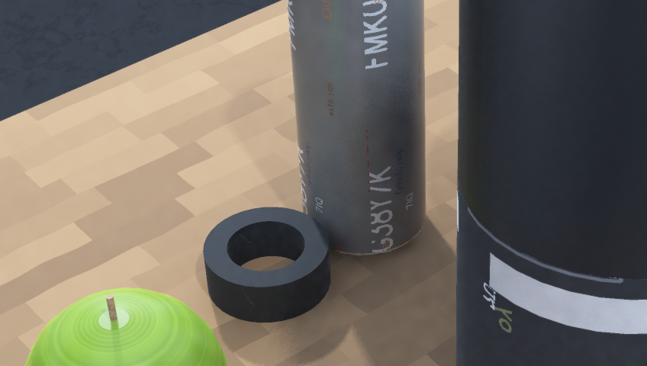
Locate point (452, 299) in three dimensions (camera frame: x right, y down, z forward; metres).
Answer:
(0.052, 0.047, 0.584)

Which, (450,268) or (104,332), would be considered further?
(450,268)

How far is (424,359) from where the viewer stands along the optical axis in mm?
557

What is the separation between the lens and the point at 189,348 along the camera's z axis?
48.4 cm

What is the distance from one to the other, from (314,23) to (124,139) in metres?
0.176

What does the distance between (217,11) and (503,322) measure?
1.767m

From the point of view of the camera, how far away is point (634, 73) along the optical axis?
0.320m

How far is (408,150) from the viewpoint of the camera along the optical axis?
0.580m

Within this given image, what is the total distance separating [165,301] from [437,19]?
31.4 cm

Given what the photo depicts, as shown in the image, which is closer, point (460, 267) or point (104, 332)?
point (460, 267)

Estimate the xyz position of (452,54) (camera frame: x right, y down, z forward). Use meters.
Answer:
(0.065, -0.065, 0.732)

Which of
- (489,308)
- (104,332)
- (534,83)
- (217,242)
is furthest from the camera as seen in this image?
(217,242)

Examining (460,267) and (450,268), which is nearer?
(460,267)

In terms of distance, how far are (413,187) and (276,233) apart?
0.061 metres

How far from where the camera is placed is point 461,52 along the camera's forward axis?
0.362m

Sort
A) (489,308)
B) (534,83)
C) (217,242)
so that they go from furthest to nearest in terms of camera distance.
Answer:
(217,242), (489,308), (534,83)

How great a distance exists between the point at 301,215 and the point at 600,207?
0.882ft

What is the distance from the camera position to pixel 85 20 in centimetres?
211.3

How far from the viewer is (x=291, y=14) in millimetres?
552

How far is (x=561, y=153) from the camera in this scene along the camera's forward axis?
1.115ft

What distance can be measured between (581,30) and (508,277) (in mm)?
82

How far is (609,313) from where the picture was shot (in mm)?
363

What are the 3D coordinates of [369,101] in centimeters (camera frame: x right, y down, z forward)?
(1.8, -3.1, 55.7)
